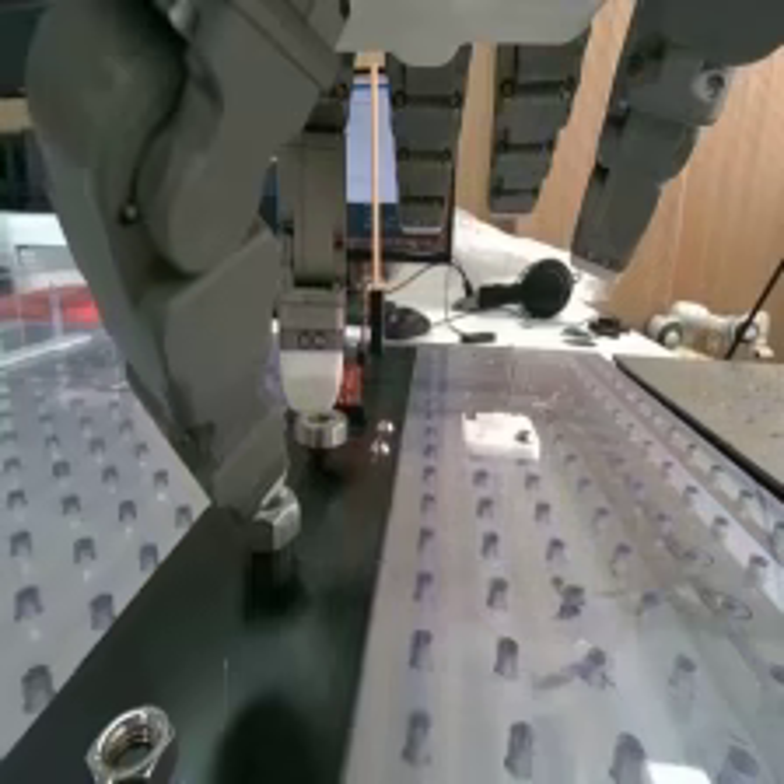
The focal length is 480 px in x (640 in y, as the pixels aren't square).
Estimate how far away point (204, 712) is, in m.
0.107
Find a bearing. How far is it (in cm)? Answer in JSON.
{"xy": [323, 432], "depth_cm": 20.6}
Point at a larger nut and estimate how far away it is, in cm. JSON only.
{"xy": [278, 516], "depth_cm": 14.1}
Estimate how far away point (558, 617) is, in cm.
14.8
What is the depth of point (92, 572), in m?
0.159
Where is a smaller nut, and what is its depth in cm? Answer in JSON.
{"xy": [110, 740], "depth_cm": 8.4}
